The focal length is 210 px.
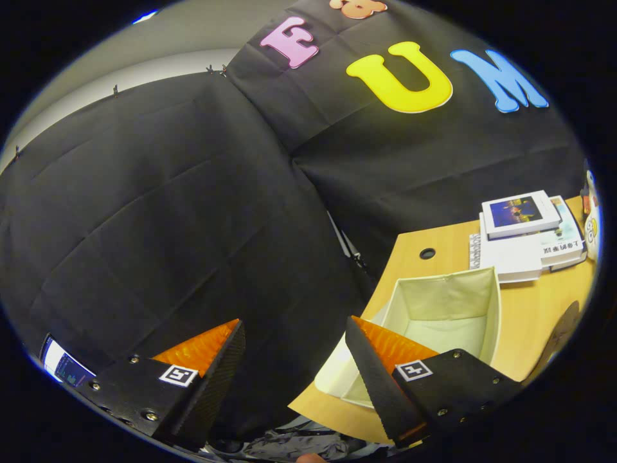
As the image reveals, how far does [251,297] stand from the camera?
692 mm

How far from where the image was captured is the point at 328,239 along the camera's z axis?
0.966 m

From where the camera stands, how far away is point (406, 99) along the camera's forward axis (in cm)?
51.8

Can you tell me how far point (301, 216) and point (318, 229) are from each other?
112 millimetres

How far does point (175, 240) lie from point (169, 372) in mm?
585

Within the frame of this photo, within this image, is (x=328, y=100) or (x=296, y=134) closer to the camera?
(x=328, y=100)

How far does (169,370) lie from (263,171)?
0.810m

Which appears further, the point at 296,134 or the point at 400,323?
the point at 296,134

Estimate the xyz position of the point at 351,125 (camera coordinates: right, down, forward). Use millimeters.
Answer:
(169, -463, 702)

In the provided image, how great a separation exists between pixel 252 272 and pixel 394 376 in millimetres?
691

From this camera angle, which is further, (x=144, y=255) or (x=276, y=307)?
(x=276, y=307)

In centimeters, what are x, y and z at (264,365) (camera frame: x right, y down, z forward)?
(-17.0, 62.8, 68.4)

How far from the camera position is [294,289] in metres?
0.830

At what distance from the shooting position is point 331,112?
702 millimetres

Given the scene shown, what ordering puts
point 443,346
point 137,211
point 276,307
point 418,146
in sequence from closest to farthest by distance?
point 443,346
point 137,211
point 418,146
point 276,307

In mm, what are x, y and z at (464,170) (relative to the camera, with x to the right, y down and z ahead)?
(548, -250, 559)

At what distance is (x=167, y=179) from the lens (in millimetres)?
531

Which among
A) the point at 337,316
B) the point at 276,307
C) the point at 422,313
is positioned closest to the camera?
the point at 422,313

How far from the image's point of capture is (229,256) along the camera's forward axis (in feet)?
2.137

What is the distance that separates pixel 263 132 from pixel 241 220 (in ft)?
1.505

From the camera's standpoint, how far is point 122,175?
42.3cm

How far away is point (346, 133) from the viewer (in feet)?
2.408

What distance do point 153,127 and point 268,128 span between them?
1.615 feet
